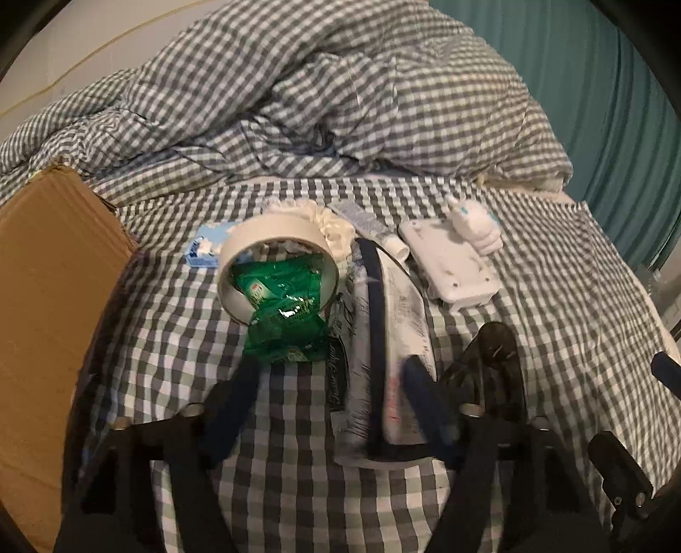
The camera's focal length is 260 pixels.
Find the distance between the surface at [127, 394] and the camera. Tell me briefly.
The camera is separated from the surface at [127, 394] by 14.5cm.
How far off is the surface at [265, 355] from whoever took this picture? Use a full sentence.
As far as I can tell, the surface at [265, 355] is 16.0cm from the camera.
The surface at [471, 227] is how far from the camera? Use a full sentence.
The surface at [471, 227] has a depth from the camera of 20.5cm.
how far is the surface at [183, 236] from the surface at [455, 145] in real life
Use a full sentence.
The vector from the surface at [455, 145] to the surface at [183, 236] has a length of 35.8cm.
The surface at [455, 145] — depth? Use a full sentence.
From the viewpoint of this photo, the surface at [455, 145] is 27.6cm away.
Range to the surface at [369, 67]? Tell me briefly.
The surface at [369, 67] is at a depth of 22.7cm.
For this image, determine the depth of the surface at [183, 236]. Use a full sentence.
The distance between the lens and the surface at [183, 236] is 27.0cm.
How far does the camera sit from the surface at [218, 316]? Use a full sentence.
The picture puts the surface at [218, 316] at a depth of 19.7cm.
